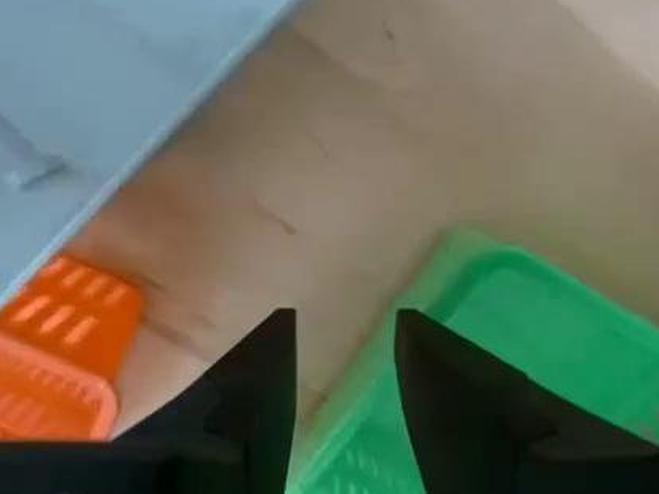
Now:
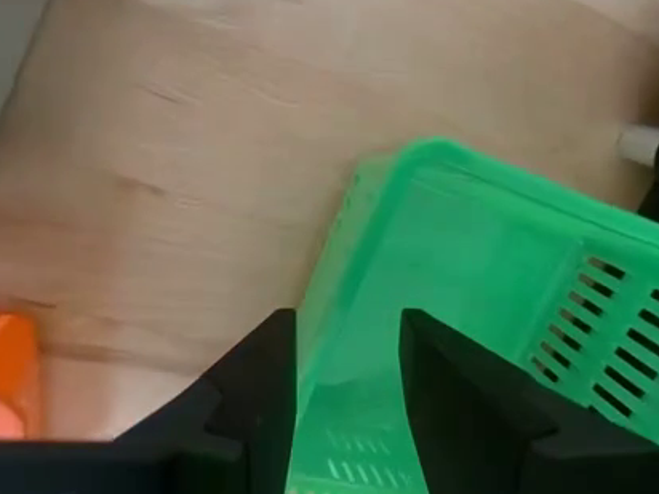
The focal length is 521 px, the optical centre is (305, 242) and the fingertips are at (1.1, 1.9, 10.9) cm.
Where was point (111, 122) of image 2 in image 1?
[271, 155]
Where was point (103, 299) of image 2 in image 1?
[205, 298]
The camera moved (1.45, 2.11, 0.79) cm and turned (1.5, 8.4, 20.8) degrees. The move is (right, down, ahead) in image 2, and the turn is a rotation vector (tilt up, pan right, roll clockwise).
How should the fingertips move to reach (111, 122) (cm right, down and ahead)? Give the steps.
Match in image 1: (271, 155)
Lens distortion: small
Without the rotation = (271, 155) rotated by (-1.5, -8.4, -20.8) degrees = (168, 199)
Disparity in y = 199 - 122 = 77 px
Pixels from centre = 199 - 242 = -43 px
Depth = (focal length × move down - pixels from centre × move ahead) / disparity = (521 × 2.11 - (-43) × 0.79) / 77 = (1099.31 - (-33.97)) / 77 = 1133.28 / 77 = 14.7 cm
Right of the camera = (x - centre x) × depth / focal length = (111 - 305) × 14.7 / 521 = -5.5 cm
Down from the camera = (y - centre y) × depth / focal length = (122 - 242) × 14.7 / 521 = -3.4 cm
Offset = (right, down, depth) - fingertips = (-5.5, -3.4, 14.7) - (1.1, 1.9, 10.9) = (-6.6, -5.3, 3.8) cm
Between the fingers? no
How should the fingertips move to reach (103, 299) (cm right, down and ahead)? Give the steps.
Match in image 1: (205, 298)
Lens distortion: small
Without the rotation = (205, 298) rotated by (-1.5, -8.4, -20.8) degrees = (155, 361)
Disparity in y = 361 - 299 = 62 px
Pixels from centre = 361 - 242 = 119 px
Depth = (focal length × move down - pixels from centre × move ahead) / disparity = (521 × 2.11 - 119 × 0.79) / 62 = (1099.31 - 94.01) / 62 = 1005.3 / 62 = 16.2 cm
Right of the camera = (x - centre x) × depth / focal length = (103 - 305) × 16.2 / 521 = -6.3 cm
Down from the camera = (y - centre y) × depth / focal length = (299 - 242) × 16.2 / 521 = 1.8 cm
Offset = (right, down, depth) - fingertips = (-6.3, 1.8, 16.2) - (1.1, 1.9, 10.9) = (-7.4, -0.1, 5.3) cm
Between the fingers? no
